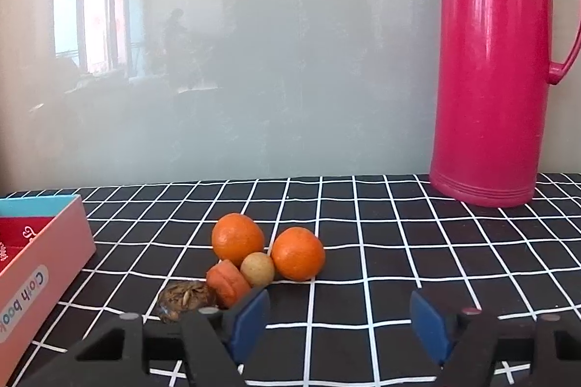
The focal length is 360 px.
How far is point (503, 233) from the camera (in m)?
0.326
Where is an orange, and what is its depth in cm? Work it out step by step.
Position in the image: (298, 252)
Edges: (278, 235), (317, 274)
Apparent size = √((317 − 278)² + (274 − 235)²) = 55 px
True size ≈ 4.0 cm
Depth = focal length × true size / apparent size = 360 × 4.0 / 55 = 26.2 cm
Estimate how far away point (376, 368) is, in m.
0.194
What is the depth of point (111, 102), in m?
0.431
